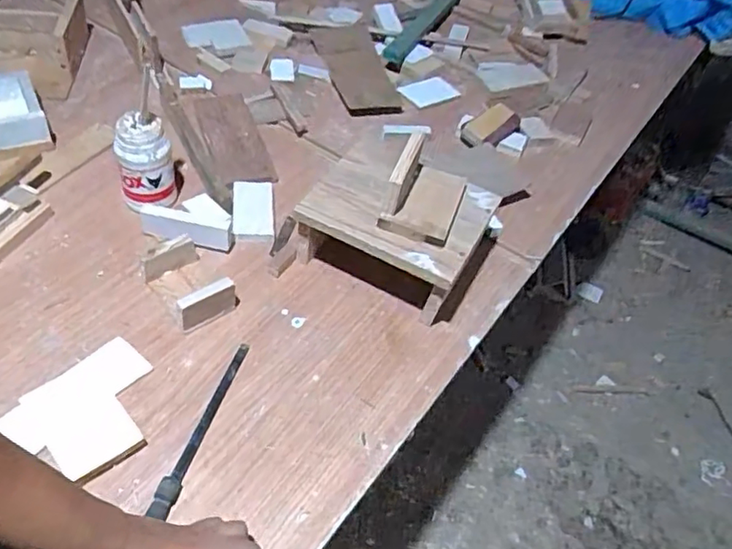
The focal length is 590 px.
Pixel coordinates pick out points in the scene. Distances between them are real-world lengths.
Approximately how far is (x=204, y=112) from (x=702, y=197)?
6.462 ft

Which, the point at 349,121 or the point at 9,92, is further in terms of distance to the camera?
the point at 349,121

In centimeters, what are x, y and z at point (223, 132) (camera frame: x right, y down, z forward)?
(-23.9, -23.5, 96.9)

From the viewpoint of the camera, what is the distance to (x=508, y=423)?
1.57 m

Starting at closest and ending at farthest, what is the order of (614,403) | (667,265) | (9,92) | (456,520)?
(9,92), (456,520), (614,403), (667,265)

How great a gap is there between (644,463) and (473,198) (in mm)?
1099

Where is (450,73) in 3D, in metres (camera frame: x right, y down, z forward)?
(0.163, -0.398, 1.223)

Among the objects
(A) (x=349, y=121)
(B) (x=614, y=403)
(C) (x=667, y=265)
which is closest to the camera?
(A) (x=349, y=121)

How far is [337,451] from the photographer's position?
25.87 inches

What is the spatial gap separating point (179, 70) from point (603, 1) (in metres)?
1.01

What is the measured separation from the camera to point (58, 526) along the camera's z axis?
1.350ft

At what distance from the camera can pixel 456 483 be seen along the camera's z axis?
4.718 ft

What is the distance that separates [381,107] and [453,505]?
91.8 cm

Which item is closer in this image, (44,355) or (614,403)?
(44,355)

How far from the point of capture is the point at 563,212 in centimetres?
100.1

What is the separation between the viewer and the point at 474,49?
1291 mm

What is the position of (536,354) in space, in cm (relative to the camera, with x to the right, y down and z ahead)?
(49.2, 23.8, 177.2)

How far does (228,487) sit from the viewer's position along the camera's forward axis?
607 millimetres

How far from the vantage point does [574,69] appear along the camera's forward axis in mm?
1301

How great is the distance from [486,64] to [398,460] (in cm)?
95.8

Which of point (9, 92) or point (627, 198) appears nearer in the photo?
point (9, 92)

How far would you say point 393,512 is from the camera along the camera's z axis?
138.8 cm

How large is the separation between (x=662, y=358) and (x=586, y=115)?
0.92 meters
